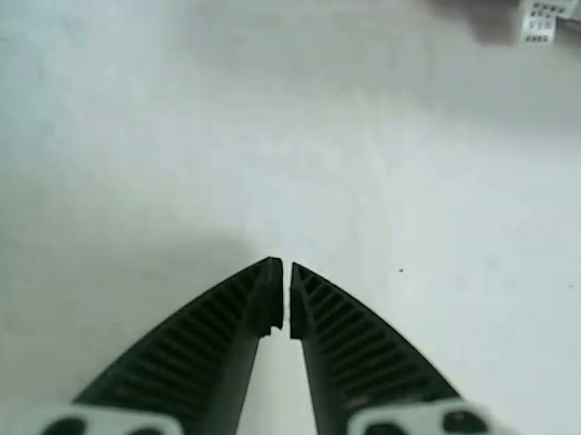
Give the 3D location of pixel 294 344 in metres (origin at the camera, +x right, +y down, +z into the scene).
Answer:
(0.001, 0.036, 0.139)

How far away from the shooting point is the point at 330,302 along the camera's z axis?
11.1 cm

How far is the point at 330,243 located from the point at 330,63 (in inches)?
2.15

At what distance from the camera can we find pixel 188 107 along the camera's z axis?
0.462 ft

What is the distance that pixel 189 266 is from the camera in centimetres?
13.8

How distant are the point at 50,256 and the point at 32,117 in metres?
0.038

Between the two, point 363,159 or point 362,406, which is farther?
point 363,159

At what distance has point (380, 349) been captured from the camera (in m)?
0.095

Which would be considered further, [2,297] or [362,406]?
[2,297]

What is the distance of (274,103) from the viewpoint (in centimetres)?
14.4

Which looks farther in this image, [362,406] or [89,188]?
[89,188]

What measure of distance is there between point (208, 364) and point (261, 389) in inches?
1.92

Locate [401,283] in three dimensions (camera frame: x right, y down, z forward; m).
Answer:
(0.033, 0.020, 0.144)

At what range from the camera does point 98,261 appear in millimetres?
135

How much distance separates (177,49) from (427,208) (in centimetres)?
8.8

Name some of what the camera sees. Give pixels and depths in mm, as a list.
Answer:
- table (278, 108): 144 mm

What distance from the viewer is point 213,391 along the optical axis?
8.7cm

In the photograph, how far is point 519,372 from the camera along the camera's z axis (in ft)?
0.480
